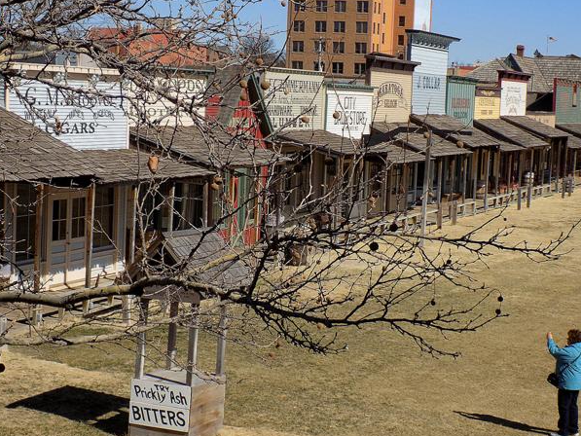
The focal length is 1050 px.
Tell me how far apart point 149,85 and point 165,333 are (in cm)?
1051

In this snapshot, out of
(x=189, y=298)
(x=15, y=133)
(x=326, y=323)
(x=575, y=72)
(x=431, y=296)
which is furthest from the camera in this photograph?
(x=575, y=72)

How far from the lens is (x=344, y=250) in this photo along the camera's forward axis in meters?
5.78

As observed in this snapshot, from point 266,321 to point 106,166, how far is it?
13.6 meters

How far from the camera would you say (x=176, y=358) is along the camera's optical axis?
14738 mm

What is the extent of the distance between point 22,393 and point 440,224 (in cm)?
1823

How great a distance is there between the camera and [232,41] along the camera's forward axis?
7.63 meters

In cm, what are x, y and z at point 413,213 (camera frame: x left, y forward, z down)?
(-392, 3344, -14)

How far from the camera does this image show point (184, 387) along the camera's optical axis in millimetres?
11422

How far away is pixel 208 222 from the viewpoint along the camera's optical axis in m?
22.5

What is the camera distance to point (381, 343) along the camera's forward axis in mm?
17381

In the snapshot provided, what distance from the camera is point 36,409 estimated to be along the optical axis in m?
12.7

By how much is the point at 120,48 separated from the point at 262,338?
609 centimetres

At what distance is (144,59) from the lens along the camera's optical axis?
7875mm

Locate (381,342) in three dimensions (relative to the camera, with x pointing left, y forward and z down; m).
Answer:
(-1.51, 17.44, 2.07)

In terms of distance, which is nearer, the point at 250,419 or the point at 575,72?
the point at 250,419

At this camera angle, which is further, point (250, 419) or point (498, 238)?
point (498, 238)

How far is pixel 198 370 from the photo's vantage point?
1148 cm

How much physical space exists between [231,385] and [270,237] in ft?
28.8

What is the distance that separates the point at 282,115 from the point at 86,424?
17303 mm

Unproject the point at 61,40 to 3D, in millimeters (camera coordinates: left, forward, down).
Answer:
(1545, 7089, -1200)

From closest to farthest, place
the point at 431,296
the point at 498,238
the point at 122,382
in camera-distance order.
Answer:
the point at 122,382 < the point at 431,296 < the point at 498,238

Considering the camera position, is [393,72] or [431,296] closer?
[431,296]
